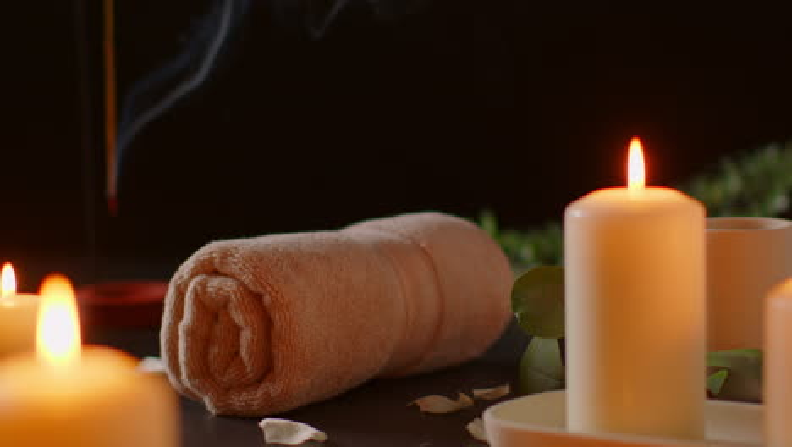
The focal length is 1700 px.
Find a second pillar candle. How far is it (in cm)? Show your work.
Pixel: (635, 310)
Edges: (635, 141), (638, 432)
Size in pixels = √((638 - 635)² + (432 - 141)²) = 291 px
Real size ≈ 14.1 cm
Distance from the camera = focal length × real size / size in pixels = 1700 × 14.1 / 291 = 82.4 cm
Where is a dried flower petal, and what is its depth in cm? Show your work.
Pixel: (442, 403)
Edges: (410, 403), (473, 402)
Size in pixels = √((473 - 410)² + (403 - 402)²) = 63 px
Real size ≈ 4.0 cm
Distance from the camera = focal length × real size / size in pixels = 1700 × 4.0 / 63 = 107.9 cm
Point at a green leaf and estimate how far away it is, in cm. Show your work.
Pixel: (540, 302)
Edges: (539, 268), (542, 337)
Size in pixels = √((542 - 539)² + (337 - 268)²) = 69 px
Real size ≈ 4.1 cm
Distance from the camera = focal length × real size / size in pixels = 1700 × 4.1 / 69 = 101.0 cm
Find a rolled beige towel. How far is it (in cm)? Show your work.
Pixel: (330, 312)
Edges: (165, 346), (510, 275)
Size in pixels = √((510 - 165)² + (346 - 275)²) = 352 px
Real size ≈ 22.2 cm
Distance from the camera = focal length × real size / size in pixels = 1700 × 22.2 / 352 = 107.2 cm
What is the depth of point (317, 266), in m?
1.07
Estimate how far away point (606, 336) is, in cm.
82.5
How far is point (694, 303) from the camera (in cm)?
82.5
